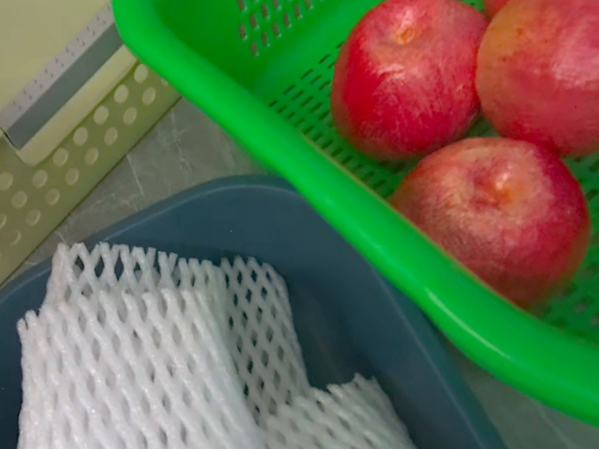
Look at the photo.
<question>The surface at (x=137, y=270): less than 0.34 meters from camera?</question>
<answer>Yes</answer>
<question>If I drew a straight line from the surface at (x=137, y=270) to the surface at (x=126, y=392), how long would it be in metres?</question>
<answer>Around 0.051 meters</answer>
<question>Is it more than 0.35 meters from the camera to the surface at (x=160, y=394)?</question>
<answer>No</answer>
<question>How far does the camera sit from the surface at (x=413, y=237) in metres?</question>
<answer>Around 0.157 meters</answer>
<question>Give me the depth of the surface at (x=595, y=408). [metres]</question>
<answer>Around 0.135 meters</answer>
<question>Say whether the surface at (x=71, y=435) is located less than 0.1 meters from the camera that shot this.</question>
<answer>No</answer>
